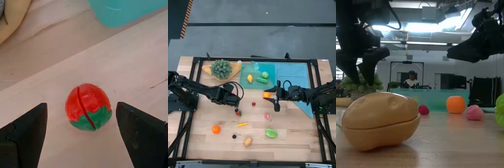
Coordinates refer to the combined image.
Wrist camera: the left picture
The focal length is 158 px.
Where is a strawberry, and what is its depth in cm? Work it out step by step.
Position in the image: (88, 106)
Opposite edges: (77, 86), (98, 129)
Size in pixels = √((98 − 77)² + (129 − 86)²) = 48 px
Physical size ≈ 4.7 cm
Distance = focal length × physical size ÷ size in pixels = 158 × 4.7 ÷ 48 = 15.5 cm
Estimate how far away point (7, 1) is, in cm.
18.8
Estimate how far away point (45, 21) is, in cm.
20.7
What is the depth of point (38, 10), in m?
0.210
